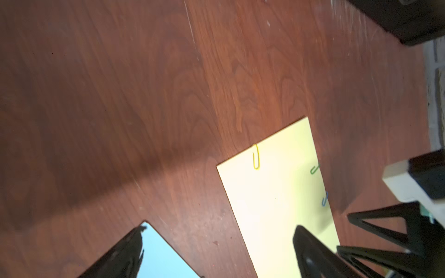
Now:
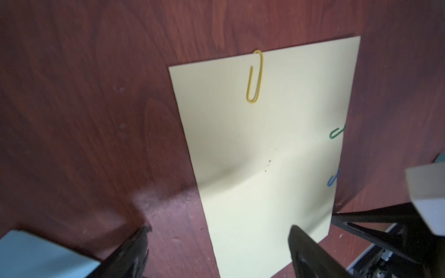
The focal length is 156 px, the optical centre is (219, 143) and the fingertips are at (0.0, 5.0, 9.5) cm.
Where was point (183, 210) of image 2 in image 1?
[221, 222]
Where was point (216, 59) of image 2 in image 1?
[235, 155]
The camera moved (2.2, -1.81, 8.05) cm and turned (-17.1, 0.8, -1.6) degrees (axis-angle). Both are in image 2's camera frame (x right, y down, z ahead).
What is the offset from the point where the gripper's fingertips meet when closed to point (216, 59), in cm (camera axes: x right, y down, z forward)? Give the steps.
Match in image 1: (235, 155)
Lens distortion: small, but non-square pixels can throw off triangulation
Depth by eye ~ 8.6 cm
Right of the camera ~ -0.2 cm
Down from the camera ~ -4.3 cm
From the fingertips = (right, down, depth) - fingertips = (-0.2, -4.3, 8.6) - (0.0, 5.0, 9.5) = (-0.2, -9.3, -0.9) cm
Between the fingers? no
